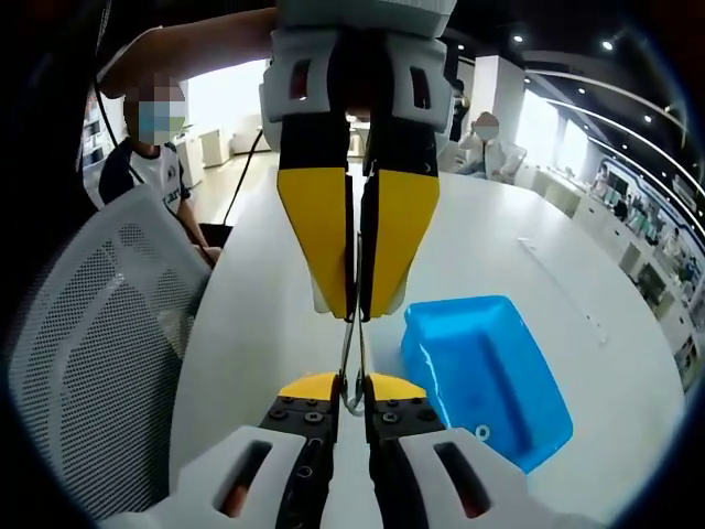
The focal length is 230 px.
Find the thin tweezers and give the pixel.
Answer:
[353,355]

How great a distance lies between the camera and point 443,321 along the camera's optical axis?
205 millimetres

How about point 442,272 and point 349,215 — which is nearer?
point 349,215

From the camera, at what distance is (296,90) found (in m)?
0.064

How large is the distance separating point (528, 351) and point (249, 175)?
10.705 feet

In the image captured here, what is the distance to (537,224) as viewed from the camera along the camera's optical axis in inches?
20.44

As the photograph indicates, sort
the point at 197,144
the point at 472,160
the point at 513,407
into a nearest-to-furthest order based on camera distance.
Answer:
the point at 513,407 → the point at 472,160 → the point at 197,144

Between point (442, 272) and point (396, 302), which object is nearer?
point (396, 302)

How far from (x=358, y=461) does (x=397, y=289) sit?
0.499ft

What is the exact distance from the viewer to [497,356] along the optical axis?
202 mm

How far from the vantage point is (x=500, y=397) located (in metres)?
0.169

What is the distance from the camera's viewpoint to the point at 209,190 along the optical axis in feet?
7.716

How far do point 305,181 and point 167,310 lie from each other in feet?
0.835

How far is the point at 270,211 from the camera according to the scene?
42.0cm

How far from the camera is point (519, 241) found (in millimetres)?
414

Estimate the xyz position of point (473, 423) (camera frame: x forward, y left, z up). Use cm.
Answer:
(15.2, -10.2, -13.5)

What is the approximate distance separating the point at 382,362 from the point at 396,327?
0.044 metres

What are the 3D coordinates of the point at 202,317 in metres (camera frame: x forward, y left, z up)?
(0.219, 0.174, -0.055)
